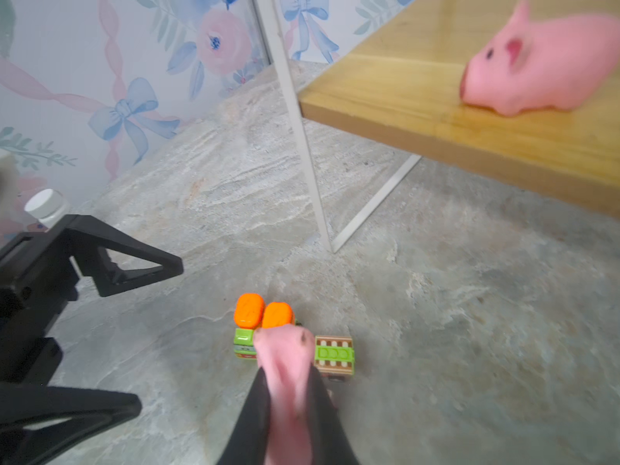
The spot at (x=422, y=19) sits 0.197 metres from the camera.
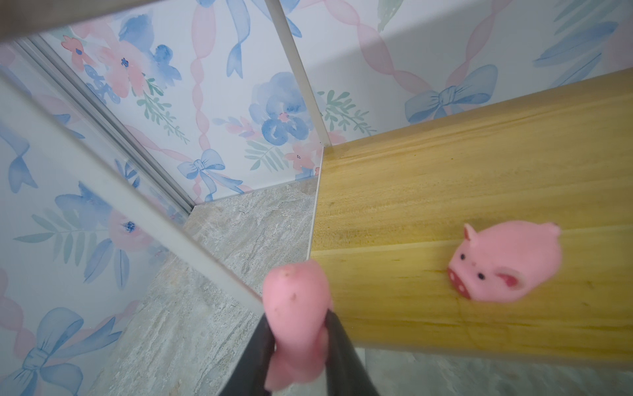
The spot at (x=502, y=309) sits 0.112 metres from the camera.
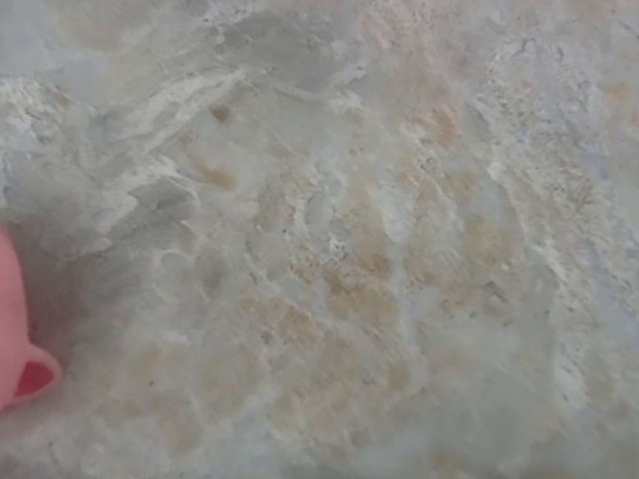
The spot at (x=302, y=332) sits 0.130 metres from the camera.
